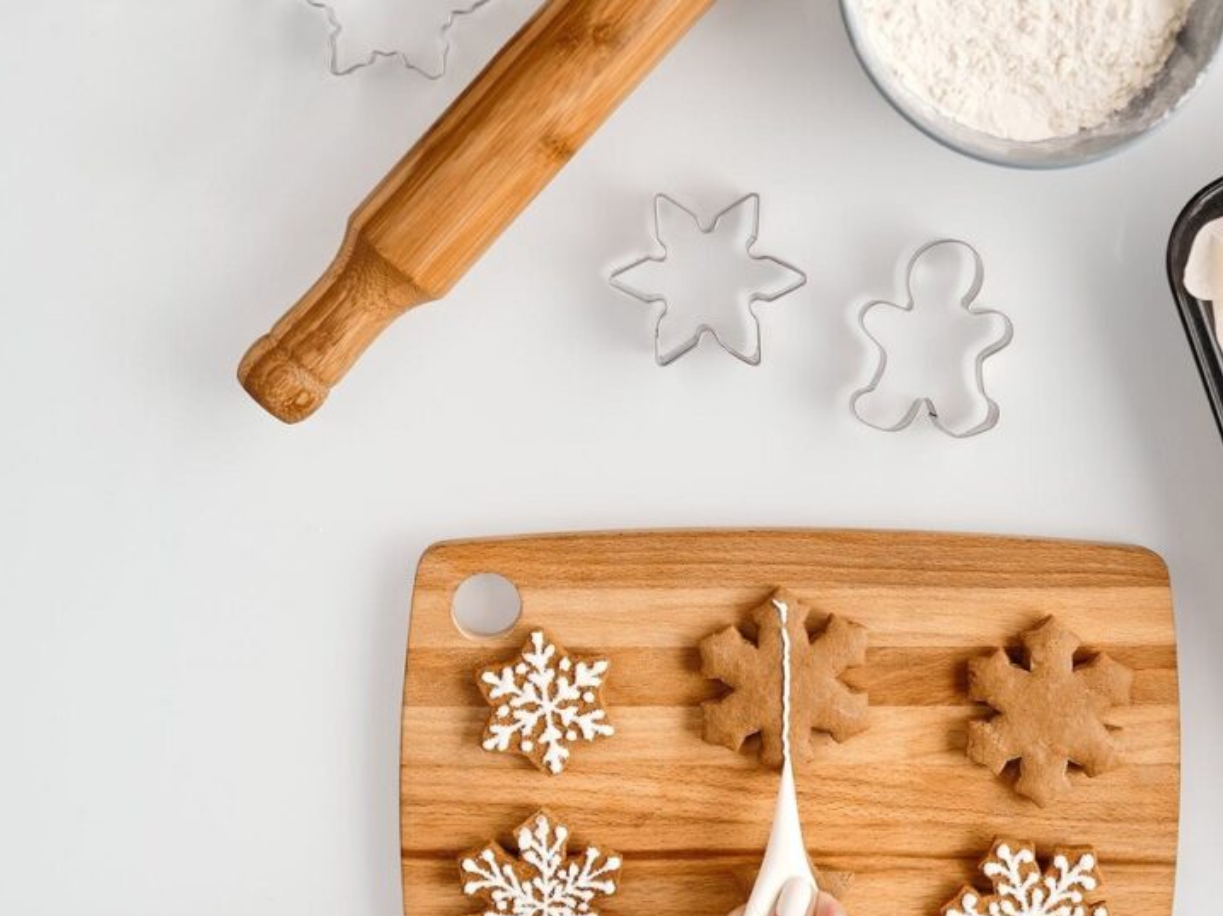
### Please tell me the depth of the wooden cutting board at pixel <845, 787> as seen from the camera. (in centimeters) Number only.
82.1

### What's the camera's distance to the spot at pixel <270, 178>? (in centimeters) Number only.
83.8

### Distance from the spot at pixel <270, 178> to the gingerbread snowflake cookie at pixel <1046, 712>? (in centimeters) Number only.
41.1

### Estimate the camera's range to the metal cookie cutter at pixel <978, 359>. (in centimeters) Number only.
81.4

